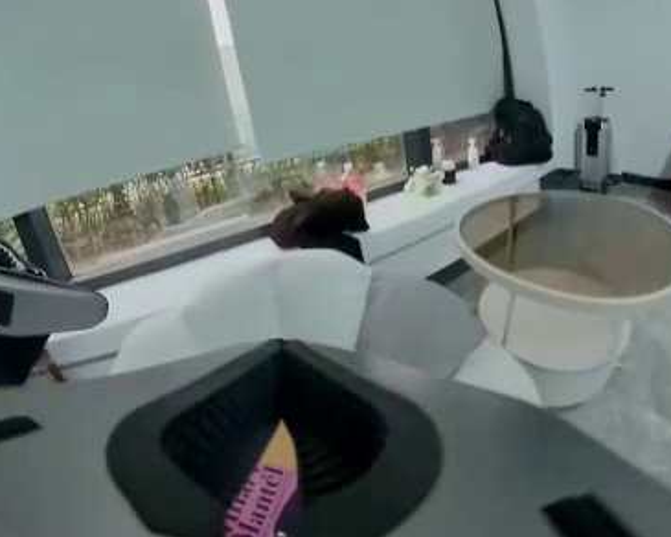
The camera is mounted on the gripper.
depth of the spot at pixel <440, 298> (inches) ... 22.7
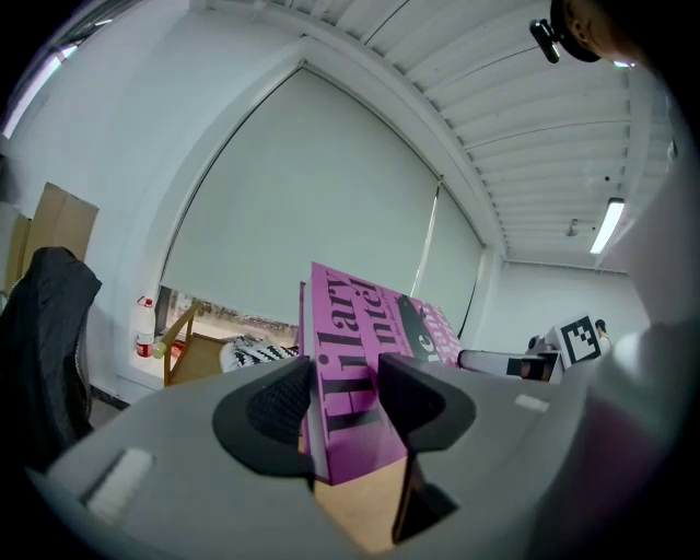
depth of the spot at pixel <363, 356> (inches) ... 4.1
